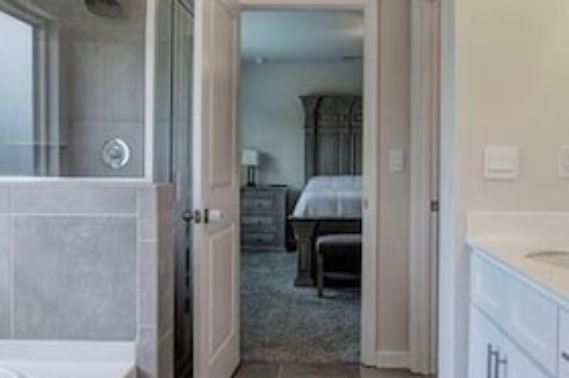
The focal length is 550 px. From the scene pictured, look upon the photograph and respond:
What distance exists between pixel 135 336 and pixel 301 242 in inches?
115

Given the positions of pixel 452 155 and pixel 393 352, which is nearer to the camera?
pixel 452 155

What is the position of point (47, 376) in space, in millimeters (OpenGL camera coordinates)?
(-776, -617, -1890)

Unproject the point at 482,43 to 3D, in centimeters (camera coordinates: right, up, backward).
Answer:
(72, 53, -193)

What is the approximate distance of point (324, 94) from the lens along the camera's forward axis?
7137 mm

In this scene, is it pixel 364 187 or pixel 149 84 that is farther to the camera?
pixel 364 187

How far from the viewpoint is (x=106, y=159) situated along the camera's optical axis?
2325 millimetres

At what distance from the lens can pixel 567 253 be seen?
182 cm

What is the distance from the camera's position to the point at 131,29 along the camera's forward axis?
235 cm

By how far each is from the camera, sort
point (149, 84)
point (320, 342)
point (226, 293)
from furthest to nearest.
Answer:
1. point (320, 342)
2. point (226, 293)
3. point (149, 84)

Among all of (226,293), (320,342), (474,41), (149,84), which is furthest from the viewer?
(320,342)

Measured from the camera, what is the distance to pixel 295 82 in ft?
24.0

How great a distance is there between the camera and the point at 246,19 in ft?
16.4

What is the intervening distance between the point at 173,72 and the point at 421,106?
127 cm

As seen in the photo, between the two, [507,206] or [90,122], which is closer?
[507,206]

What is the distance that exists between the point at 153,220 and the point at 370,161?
1398 mm

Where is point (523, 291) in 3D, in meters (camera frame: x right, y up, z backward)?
(0.66, -0.28, -1.49)

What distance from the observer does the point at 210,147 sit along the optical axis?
8.02 ft

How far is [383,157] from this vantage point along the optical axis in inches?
117

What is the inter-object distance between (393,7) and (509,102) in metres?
1.23

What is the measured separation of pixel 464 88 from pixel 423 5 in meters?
1.00

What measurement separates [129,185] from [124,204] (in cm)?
7

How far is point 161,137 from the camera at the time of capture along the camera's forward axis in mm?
2331
